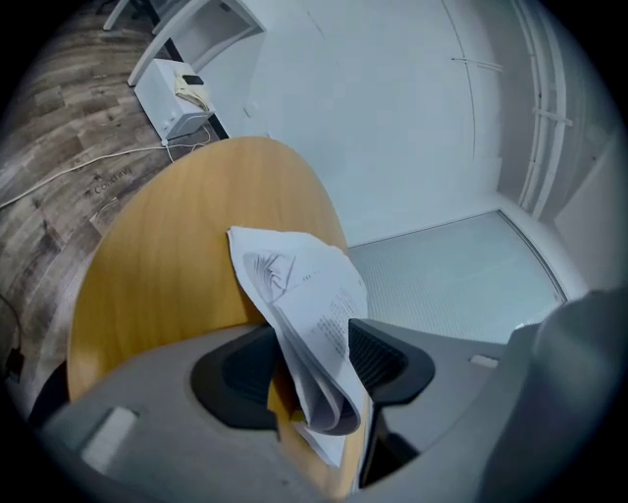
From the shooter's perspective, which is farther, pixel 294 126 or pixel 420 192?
pixel 420 192

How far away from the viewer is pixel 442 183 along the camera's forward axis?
1.02 metres

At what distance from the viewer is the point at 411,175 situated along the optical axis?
1.04m

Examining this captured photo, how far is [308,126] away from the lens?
0.91 metres

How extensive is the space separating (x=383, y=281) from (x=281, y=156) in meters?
1.07

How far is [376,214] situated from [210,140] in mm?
1540

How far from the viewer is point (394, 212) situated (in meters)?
1.27

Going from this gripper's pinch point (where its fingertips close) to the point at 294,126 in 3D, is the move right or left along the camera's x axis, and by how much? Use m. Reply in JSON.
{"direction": "left", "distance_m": 0.141}

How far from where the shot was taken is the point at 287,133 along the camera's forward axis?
0.95 m

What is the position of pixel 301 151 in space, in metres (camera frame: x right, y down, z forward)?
(-0.086, -0.775, 1.032)

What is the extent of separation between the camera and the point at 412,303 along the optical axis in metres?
0.84

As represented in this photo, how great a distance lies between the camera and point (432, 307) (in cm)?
76.2

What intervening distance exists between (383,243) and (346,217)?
407 millimetres

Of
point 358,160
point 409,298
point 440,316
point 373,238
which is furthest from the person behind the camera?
point 373,238

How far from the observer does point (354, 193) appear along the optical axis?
3.937 feet

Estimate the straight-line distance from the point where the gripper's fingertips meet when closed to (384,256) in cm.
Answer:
120.7

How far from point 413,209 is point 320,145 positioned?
1.01m

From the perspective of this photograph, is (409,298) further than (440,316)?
Yes

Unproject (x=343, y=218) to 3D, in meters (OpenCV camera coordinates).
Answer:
(0.293, -0.304, 1.360)

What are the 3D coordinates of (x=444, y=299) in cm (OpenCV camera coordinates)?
(85.8, 31.6, 75.8)

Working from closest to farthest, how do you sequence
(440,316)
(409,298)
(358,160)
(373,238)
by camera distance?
1. (440,316)
2. (409,298)
3. (358,160)
4. (373,238)

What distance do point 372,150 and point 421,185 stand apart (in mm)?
546

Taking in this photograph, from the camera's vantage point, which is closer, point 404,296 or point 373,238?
point 404,296

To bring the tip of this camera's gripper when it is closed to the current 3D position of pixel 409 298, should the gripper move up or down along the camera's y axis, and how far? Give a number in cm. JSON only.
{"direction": "down", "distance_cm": 26.6}

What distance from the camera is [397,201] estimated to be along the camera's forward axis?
3.940 ft

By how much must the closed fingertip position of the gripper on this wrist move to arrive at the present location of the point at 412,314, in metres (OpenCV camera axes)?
(0.624, 0.352, 0.683)

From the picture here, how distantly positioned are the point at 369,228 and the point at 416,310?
0.85 meters
